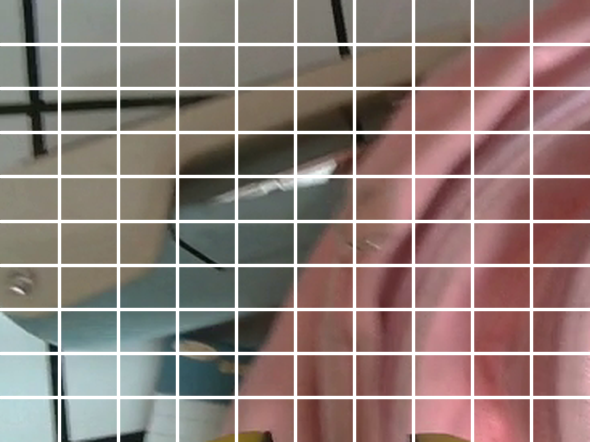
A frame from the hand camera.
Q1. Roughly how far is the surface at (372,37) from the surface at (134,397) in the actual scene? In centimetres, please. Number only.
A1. 14.2

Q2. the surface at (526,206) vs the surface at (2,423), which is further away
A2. surface at (2,423)

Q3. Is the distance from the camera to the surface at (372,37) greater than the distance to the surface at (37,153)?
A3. Yes

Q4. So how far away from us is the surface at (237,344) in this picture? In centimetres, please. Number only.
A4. 18.8

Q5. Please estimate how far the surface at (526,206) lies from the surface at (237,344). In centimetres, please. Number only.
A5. 9.5

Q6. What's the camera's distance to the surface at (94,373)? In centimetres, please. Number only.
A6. 18.3

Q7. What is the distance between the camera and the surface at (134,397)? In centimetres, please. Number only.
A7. 18.4

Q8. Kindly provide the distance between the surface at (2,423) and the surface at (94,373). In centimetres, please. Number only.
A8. 2.7

